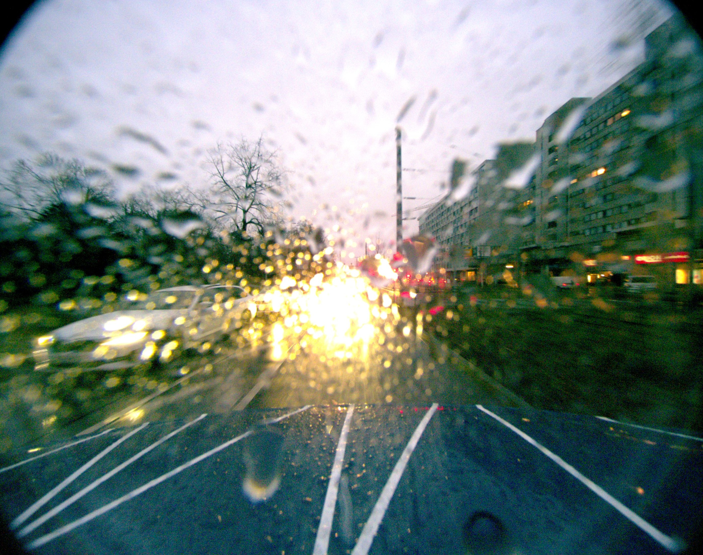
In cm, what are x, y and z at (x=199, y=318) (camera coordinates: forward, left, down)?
(559, 347, 87)

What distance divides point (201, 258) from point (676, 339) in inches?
2400

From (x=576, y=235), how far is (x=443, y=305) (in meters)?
59.0

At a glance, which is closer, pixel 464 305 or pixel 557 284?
pixel 464 305

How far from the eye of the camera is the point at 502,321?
965 cm

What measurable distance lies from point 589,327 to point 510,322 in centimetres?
227

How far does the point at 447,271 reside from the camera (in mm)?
43965

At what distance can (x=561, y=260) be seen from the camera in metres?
42.0

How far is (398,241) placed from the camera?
12853 mm

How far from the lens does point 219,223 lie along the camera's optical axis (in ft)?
92.0

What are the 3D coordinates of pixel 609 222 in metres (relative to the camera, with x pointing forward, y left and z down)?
(45.06, -46.74, -10.63)

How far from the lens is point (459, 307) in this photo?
11.9 m

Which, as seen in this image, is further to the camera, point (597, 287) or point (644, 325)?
point (597, 287)

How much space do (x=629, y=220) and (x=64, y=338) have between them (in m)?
64.9

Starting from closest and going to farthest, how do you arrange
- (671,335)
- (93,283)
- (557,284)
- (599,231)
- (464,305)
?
(671,335) → (464,305) → (93,283) → (557,284) → (599,231)

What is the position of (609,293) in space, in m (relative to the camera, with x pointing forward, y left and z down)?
(17.30, -17.96, 0.95)

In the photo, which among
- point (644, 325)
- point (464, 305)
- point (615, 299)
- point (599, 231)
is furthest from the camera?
point (599, 231)

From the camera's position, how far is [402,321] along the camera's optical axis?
8931 mm

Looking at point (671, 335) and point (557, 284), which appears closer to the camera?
point (671, 335)

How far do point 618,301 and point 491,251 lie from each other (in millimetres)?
27480

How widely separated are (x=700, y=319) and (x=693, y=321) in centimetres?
41

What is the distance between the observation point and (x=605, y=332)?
25.4ft

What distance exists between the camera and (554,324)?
9077mm
